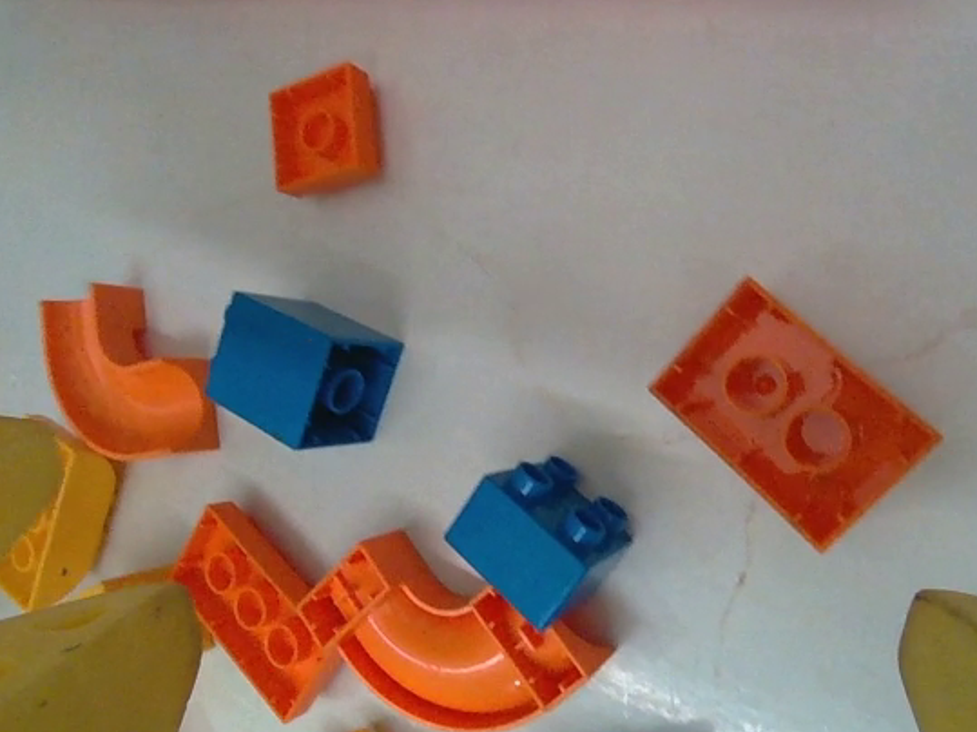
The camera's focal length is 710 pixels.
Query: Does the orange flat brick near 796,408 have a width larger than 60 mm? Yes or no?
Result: no
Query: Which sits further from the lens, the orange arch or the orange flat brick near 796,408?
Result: the orange arch
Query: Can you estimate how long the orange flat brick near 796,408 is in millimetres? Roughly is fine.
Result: 47 mm
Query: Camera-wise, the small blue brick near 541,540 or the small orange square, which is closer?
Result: the small blue brick
